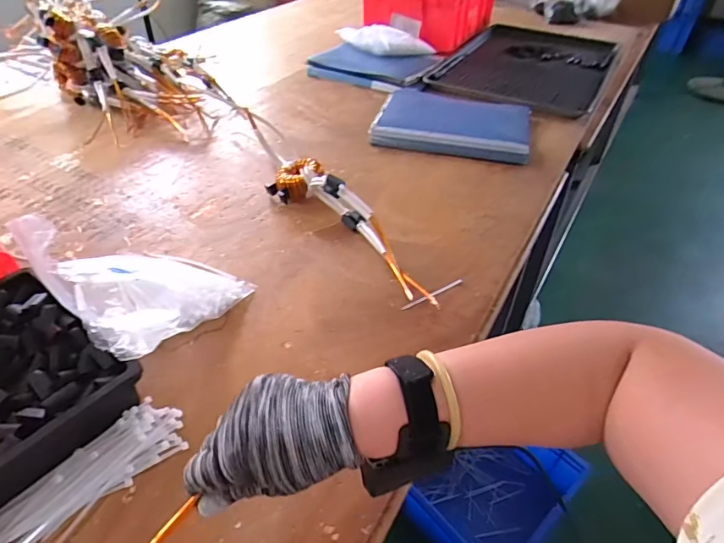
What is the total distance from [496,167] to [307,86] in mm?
543

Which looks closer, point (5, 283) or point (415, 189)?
point (5, 283)

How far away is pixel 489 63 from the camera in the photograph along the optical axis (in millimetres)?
1221

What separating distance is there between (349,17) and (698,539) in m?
1.599

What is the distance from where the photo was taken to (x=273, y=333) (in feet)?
1.900

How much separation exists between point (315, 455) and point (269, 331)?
0.294 metres

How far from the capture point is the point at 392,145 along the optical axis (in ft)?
3.068

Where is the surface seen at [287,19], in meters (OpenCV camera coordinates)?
(-0.236, -0.807, 1.498)

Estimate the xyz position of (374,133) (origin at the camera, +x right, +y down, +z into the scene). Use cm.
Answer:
(2.5, -27.6, 93.7)

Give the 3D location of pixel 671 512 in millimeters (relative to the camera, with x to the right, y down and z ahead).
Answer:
(178, 138, 270)

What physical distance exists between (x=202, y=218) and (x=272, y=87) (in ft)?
1.753

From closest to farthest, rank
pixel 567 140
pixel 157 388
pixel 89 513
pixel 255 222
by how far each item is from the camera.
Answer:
pixel 89 513, pixel 157 388, pixel 255 222, pixel 567 140

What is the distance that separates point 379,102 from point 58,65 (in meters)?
0.686

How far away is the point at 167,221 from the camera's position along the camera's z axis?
751 mm

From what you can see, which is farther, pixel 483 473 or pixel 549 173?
pixel 483 473

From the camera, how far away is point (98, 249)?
0.701m

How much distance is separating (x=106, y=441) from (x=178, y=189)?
0.479 meters

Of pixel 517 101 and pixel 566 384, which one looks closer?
pixel 566 384

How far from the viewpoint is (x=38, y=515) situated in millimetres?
414

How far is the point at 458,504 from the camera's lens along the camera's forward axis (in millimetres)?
1124

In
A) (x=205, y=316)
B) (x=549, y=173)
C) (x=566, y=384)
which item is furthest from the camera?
(x=549, y=173)

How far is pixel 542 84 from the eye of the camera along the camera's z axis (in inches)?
44.73

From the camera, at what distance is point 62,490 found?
42.8 centimetres
